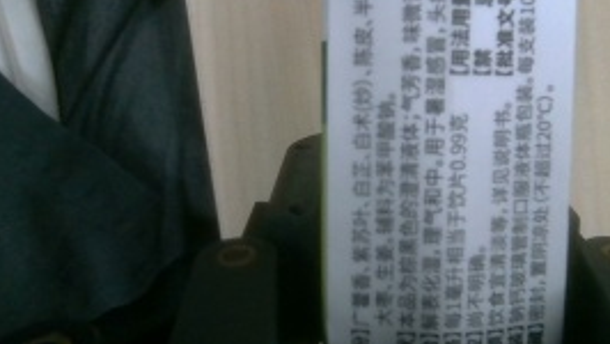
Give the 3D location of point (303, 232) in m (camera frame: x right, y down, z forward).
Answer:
(0.000, 0.010, 0.082)

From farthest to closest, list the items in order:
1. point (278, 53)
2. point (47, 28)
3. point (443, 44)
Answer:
point (47, 28) > point (278, 53) > point (443, 44)

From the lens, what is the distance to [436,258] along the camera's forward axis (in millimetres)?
64

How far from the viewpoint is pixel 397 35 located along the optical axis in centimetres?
5.9

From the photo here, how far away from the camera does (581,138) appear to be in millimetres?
145

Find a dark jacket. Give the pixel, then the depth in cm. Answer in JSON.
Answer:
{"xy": [8, 209], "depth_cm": 22.2}

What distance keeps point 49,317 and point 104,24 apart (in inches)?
5.27

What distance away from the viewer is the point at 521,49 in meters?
0.06

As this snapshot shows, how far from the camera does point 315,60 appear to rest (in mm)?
143

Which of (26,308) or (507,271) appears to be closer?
(507,271)

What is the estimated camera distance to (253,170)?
0.484 feet

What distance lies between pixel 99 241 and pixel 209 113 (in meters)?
0.12

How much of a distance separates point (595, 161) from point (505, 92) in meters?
0.11

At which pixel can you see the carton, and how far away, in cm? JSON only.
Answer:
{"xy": [452, 95], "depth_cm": 6.0}

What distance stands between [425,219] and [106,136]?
0.694ft

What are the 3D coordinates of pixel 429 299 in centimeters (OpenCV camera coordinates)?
(1.7, 1.7, 6.5)

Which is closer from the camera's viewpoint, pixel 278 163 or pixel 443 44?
pixel 443 44

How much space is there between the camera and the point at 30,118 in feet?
0.72

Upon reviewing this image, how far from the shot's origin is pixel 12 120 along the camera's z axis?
0.714 feet
